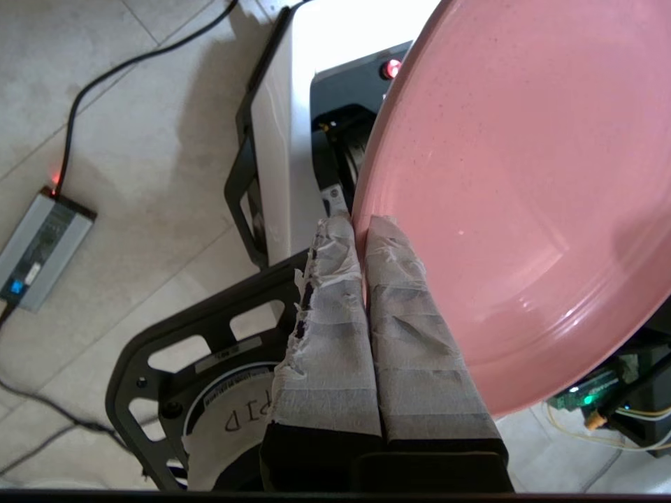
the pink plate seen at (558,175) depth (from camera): 182 mm.
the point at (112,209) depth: 824 mm.
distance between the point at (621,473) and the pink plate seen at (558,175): 2030 mm.
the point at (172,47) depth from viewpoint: 768 mm.
